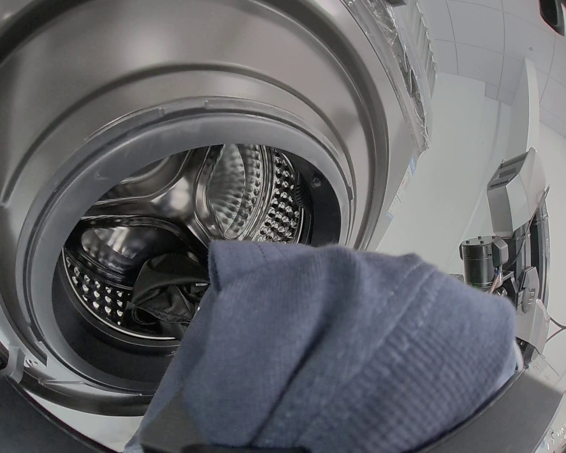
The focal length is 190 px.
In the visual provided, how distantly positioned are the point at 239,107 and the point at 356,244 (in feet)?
0.846

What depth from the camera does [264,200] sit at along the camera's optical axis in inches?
19.90

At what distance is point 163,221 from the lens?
0.342 meters

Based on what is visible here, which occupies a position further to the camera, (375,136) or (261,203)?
(261,203)

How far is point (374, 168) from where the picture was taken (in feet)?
0.678

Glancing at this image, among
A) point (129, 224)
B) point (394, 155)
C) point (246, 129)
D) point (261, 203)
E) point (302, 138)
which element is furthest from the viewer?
point (261, 203)

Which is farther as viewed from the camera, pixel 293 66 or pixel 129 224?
pixel 129 224

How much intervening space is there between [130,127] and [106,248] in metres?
0.398

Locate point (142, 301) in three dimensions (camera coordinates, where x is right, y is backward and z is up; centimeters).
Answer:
(-22.6, -24.1, -12.3)

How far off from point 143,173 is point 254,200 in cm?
28.8

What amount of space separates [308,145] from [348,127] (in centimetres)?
5.7

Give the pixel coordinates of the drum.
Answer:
[254,190]

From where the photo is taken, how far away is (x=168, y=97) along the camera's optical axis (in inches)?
2.41

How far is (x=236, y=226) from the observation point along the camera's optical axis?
0.514 meters

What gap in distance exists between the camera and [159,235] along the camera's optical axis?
0.351m

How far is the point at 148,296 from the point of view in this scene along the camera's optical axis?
24.9 cm

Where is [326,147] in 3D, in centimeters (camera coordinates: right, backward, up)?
(3.3, -13.4, 5.8)

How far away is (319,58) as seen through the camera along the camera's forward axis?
0.096m
